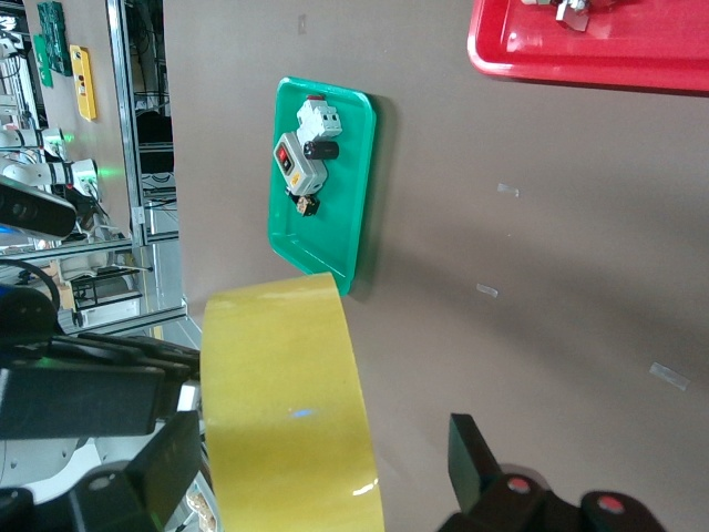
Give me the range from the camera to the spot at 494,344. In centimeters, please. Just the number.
55.1
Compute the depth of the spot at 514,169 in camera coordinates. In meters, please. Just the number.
0.487
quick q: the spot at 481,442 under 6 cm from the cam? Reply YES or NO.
NO
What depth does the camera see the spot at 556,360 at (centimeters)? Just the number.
48.9
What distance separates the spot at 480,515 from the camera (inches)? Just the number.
3.6
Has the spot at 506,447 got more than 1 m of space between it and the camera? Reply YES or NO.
NO
